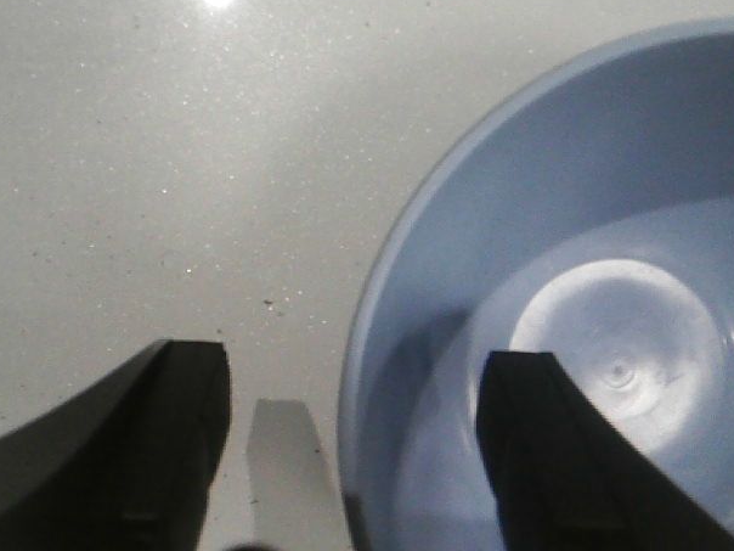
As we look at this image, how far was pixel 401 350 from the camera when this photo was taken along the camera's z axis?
0.398ft

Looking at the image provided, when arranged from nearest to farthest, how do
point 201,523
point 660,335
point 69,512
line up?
1. point 69,512
2. point 201,523
3. point 660,335

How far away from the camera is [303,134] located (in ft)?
0.512

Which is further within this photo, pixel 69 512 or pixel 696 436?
pixel 696 436

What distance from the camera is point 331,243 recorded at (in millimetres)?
156

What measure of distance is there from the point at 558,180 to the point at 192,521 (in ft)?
0.322

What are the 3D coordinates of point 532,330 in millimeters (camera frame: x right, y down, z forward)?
(43, 14, 156)

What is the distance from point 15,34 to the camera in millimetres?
156

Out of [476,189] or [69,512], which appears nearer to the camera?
[69,512]

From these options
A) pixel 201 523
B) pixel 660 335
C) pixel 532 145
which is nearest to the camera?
pixel 201 523

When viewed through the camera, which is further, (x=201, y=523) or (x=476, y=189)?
(x=476, y=189)

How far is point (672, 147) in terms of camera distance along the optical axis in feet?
0.426

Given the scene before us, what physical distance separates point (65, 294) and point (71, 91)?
0.176 feet

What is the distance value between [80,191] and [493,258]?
0.108 metres

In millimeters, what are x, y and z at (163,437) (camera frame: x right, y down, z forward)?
(-29, 23, 86)

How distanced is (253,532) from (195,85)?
0.385 ft

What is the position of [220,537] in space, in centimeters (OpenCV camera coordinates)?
(-3.8, 6.7, 15.7)

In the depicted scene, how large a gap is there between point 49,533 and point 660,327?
0.465 ft

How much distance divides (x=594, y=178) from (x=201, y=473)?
0.102 metres

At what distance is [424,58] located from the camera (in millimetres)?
155

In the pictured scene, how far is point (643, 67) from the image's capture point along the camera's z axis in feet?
0.347

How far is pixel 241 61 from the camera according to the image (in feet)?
0.511

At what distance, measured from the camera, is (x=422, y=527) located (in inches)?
4.78
